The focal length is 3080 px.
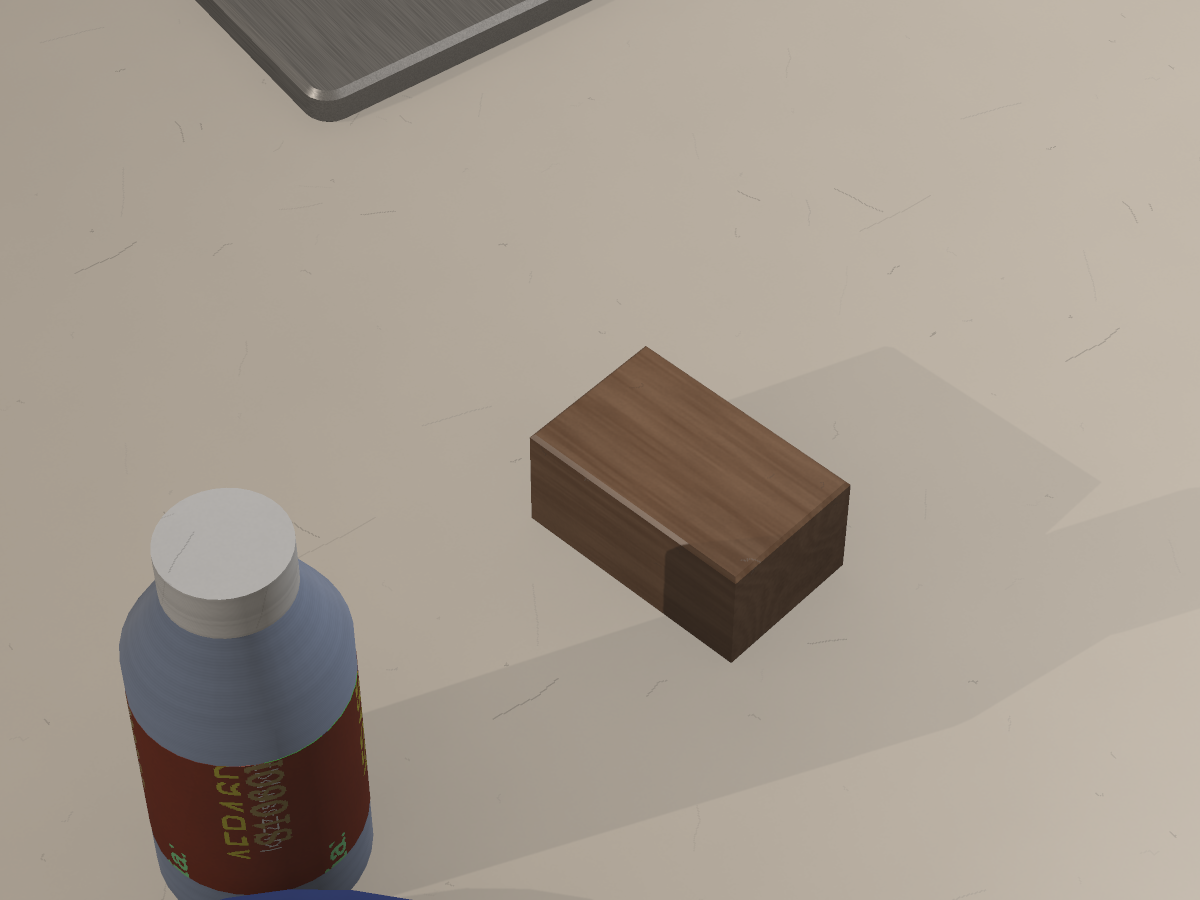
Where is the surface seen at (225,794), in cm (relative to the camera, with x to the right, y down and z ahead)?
(-8.0, 7.4, 66.2)

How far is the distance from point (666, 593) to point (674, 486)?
0.027m

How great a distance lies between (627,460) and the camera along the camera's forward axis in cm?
75.3

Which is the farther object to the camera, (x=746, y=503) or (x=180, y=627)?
(x=746, y=503)

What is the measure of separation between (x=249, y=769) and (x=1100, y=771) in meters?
0.208

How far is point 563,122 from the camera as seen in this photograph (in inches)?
34.68

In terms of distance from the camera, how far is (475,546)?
77.8cm

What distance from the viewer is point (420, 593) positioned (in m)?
0.768

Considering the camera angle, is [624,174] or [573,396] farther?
[624,174]

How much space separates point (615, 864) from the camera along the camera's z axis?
2.347ft

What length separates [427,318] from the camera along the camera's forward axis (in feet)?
2.723

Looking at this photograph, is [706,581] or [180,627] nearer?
[180,627]

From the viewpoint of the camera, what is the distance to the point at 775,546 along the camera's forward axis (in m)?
0.736

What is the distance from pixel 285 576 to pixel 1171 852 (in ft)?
0.738

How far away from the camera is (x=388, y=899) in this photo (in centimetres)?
68.5

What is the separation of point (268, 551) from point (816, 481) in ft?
0.544

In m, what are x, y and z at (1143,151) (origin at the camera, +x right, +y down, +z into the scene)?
(0.154, -0.085, 0.873)
